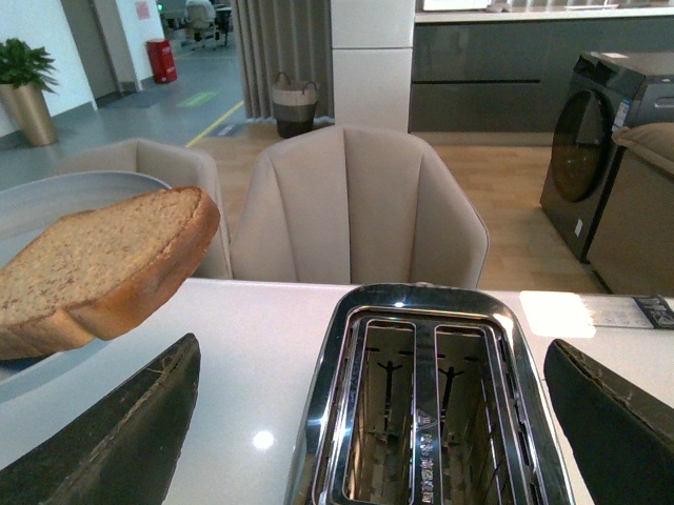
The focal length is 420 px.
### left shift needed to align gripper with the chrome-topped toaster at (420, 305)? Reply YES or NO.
NO

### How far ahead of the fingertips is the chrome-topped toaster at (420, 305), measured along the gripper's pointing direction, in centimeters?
Roughly 20.3 centimeters

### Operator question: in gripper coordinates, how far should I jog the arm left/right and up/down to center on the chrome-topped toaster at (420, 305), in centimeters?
Right 6.0 centimeters / down 13.7 centimeters

